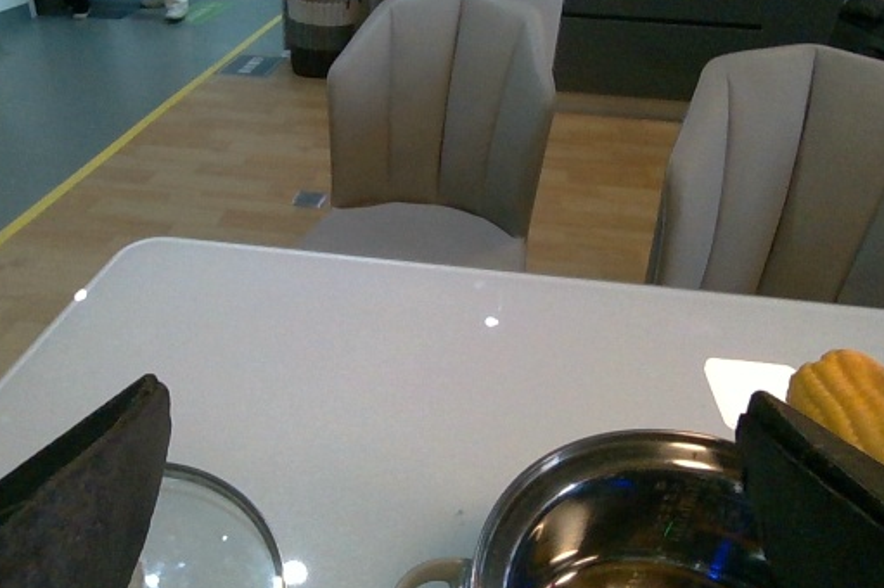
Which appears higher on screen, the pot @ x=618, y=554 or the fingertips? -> The fingertips are higher in the camera image.
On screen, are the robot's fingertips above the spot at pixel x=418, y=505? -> Yes.
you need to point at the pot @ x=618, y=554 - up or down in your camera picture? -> Camera frame says down.
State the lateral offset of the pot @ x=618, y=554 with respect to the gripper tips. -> Maybe 0.119 m to the right.
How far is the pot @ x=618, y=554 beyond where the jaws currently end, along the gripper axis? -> Something like 0.172 m.
